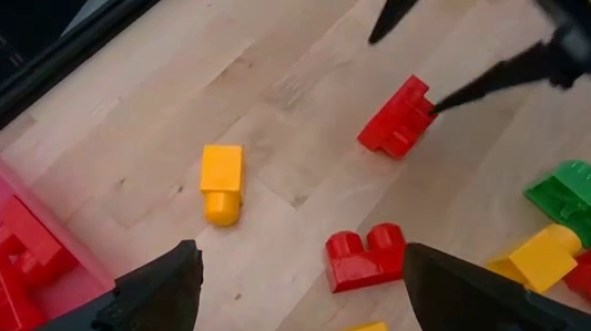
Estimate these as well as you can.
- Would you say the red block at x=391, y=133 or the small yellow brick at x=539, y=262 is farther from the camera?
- The farther one is the red block.
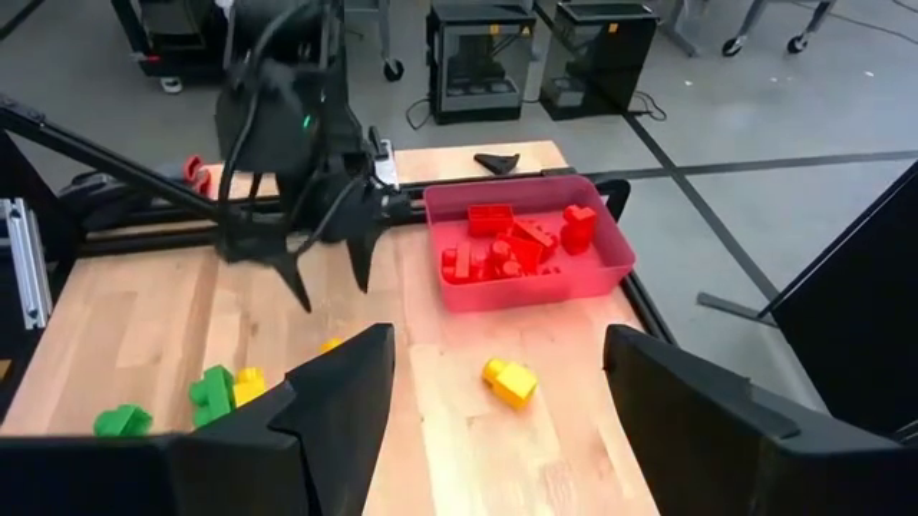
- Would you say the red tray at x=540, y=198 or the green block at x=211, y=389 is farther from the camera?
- The farther one is the red tray.
